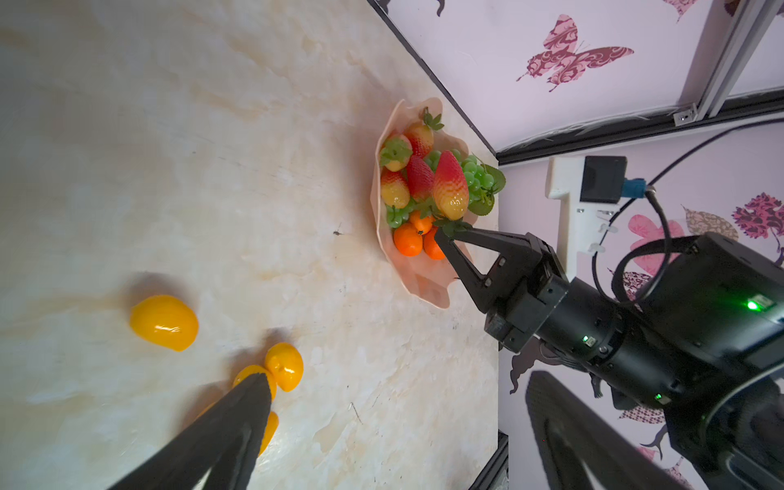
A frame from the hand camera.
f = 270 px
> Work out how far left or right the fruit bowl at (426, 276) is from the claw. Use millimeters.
44 mm to the right
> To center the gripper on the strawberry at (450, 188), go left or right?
right
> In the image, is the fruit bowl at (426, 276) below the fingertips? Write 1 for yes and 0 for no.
0
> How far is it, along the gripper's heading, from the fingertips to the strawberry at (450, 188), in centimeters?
16.5 cm
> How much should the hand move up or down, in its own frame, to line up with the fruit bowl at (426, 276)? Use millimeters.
131 mm down
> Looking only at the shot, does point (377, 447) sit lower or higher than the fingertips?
lower
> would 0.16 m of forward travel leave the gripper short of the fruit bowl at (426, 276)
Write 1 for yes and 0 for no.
1
